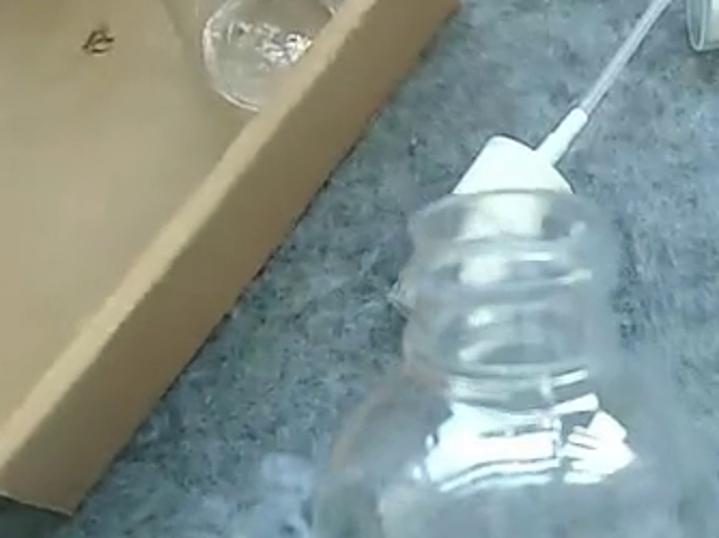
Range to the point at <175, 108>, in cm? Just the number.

24.0

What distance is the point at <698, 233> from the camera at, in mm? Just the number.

216

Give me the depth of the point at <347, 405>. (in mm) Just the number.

209

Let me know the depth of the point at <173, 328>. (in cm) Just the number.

19.5

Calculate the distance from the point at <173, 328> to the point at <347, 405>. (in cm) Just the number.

4.1

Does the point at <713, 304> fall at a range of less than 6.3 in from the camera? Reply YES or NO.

NO

